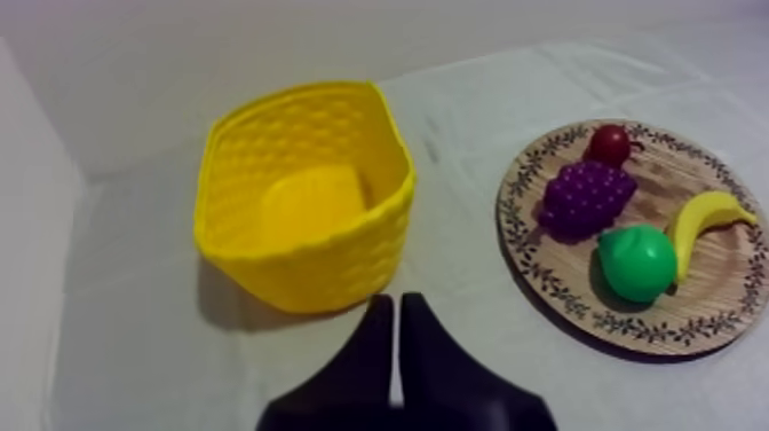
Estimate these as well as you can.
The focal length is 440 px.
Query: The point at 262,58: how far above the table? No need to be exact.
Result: 91 mm.
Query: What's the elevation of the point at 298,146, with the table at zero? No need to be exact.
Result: 40 mm.
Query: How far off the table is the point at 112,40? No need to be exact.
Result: 204 mm.
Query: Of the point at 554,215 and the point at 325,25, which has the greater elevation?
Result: The point at 325,25.
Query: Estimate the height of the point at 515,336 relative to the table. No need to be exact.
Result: 0 mm.
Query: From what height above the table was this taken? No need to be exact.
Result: 352 mm.
